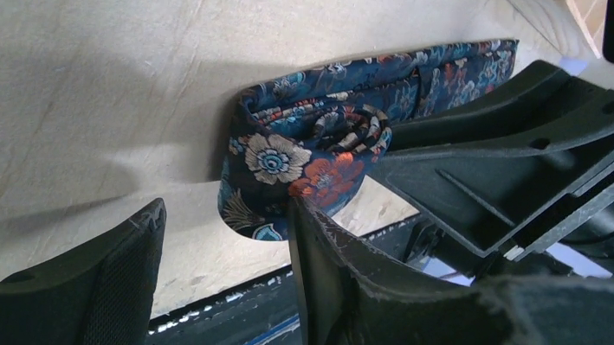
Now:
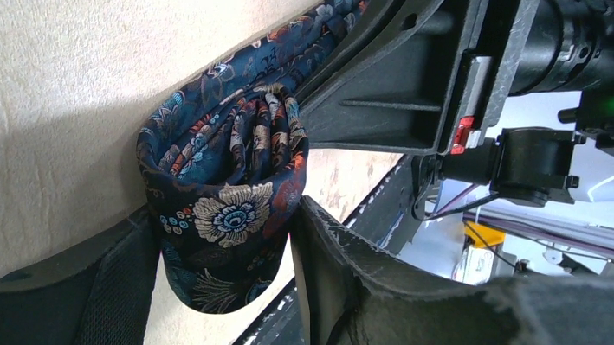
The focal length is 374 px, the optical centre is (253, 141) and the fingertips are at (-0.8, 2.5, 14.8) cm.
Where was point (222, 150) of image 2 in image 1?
[308, 124]
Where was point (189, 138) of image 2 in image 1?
[292, 106]
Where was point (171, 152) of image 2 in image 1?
[273, 109]
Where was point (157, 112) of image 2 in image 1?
[279, 80]
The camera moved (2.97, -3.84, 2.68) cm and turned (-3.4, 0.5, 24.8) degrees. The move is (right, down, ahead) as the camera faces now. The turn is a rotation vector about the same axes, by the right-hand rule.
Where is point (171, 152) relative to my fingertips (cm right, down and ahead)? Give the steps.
Same point in image 1: (273, 109)
Lens distortion: small
With the camera's turn undone = (273, 109) rotated by (3.4, -0.5, -24.8) degrees = (250, 82)
Shift in x = 250 - 171 = 79 px
Pixels from centre = 250 - 253 = -3 px
Depth = (focal length * move right - pixels from centre * move ahead) / shift = (374 * 2.97 - (-3) * 2.68) / 79 = (1110.78 - (-8.04)) / 79 = 1118.82 / 79 = 14.2 cm
Right of the camera = (x - centre x) * depth / focal length = (171 - 253) * 14.2 / 374 = -3.1 cm
Down from the camera = (y - centre y) * depth / focal length = (152 - 141) * 14.2 / 374 = 0.4 cm
From the fingertips = (right, down, depth) - fingertips = (-3.1, 0.4, 14.2) - (-0.8, 2.5, 14.8) = (-2.3, -2.1, -0.6) cm
Would closing now pinch that exact spot? no
